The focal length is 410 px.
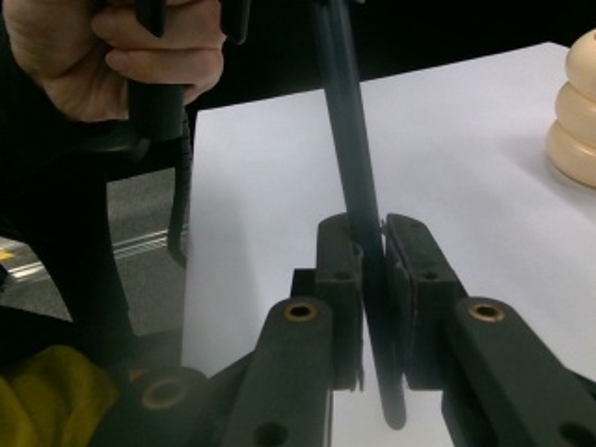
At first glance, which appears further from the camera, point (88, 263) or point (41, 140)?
point (88, 263)

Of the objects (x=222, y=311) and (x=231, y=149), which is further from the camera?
(x=231, y=149)

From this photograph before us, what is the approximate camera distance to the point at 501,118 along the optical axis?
39.5 cm

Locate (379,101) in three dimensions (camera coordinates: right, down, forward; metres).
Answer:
(0.097, -0.145, 0.472)

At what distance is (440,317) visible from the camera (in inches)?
2.75

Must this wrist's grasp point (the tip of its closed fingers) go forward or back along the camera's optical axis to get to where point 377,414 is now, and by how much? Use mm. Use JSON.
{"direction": "forward", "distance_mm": 85}

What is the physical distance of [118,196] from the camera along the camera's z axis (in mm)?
1812

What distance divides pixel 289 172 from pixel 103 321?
0.307 metres

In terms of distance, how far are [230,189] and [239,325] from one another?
0.513ft

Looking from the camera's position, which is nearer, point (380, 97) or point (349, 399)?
point (349, 399)

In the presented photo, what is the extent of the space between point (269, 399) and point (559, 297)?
9.34 inches

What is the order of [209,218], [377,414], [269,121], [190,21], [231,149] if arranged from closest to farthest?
[190,21], [377,414], [209,218], [231,149], [269,121]

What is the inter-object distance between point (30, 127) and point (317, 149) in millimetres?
233

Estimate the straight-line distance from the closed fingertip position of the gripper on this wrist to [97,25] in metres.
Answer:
0.136

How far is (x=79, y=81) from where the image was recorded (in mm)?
198

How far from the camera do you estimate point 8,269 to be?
1542mm

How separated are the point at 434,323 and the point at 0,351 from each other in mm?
376

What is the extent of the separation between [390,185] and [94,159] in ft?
0.860

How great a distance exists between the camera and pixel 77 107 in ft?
0.670

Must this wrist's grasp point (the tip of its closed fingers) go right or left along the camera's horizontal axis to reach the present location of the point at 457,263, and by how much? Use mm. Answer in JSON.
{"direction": "right", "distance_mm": 87}

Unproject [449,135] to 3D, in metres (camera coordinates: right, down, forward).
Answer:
(0.150, -0.087, 0.386)

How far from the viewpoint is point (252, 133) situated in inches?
18.02

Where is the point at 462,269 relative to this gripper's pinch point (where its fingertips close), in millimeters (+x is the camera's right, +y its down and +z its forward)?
(89, 24, 144)

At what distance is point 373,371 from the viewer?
21.4 cm

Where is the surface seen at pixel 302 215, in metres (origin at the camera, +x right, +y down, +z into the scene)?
(0.005, -0.007, 0.328)

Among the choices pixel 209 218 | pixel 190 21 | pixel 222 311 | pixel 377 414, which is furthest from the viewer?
pixel 209 218

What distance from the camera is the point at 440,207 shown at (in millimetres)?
306
